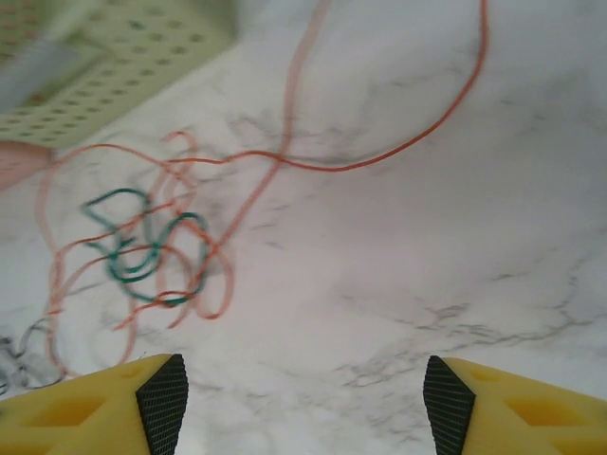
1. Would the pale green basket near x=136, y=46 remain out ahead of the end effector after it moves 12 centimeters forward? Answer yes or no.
yes
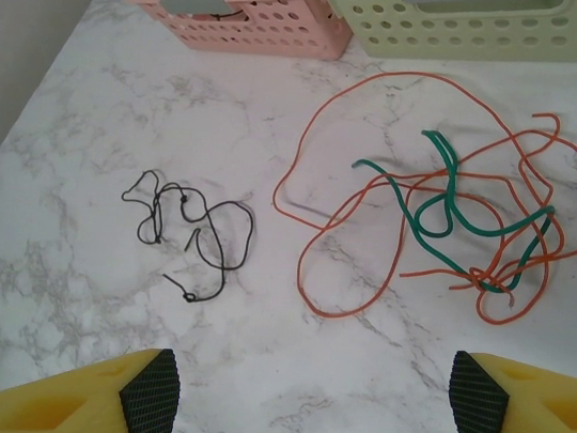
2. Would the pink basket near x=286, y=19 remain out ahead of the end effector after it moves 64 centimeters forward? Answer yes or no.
no
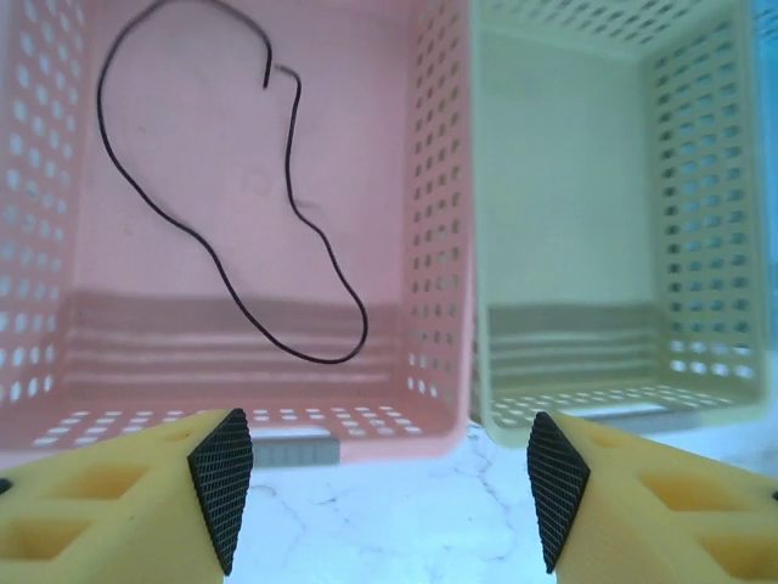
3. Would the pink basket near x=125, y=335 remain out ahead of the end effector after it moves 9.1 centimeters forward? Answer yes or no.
yes
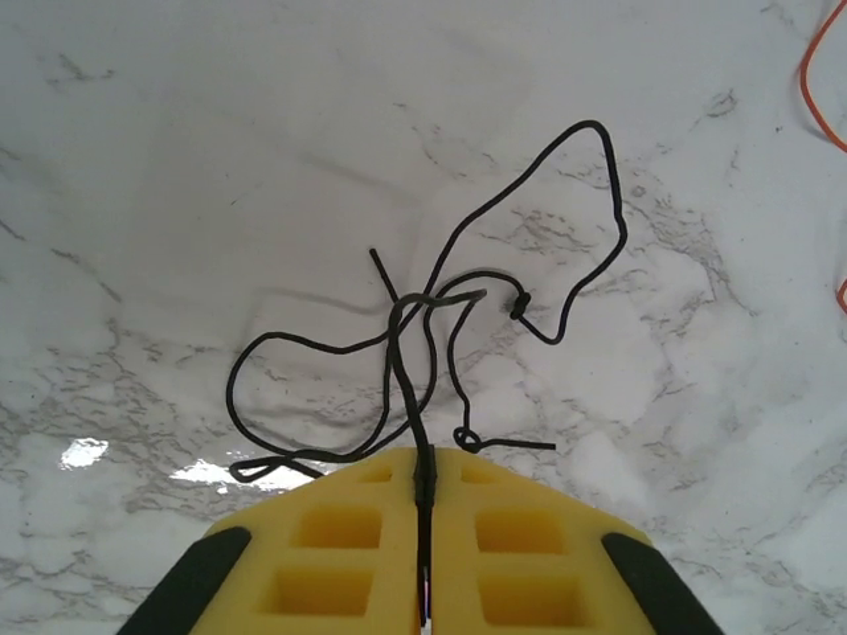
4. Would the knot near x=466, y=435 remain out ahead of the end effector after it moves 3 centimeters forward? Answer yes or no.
yes
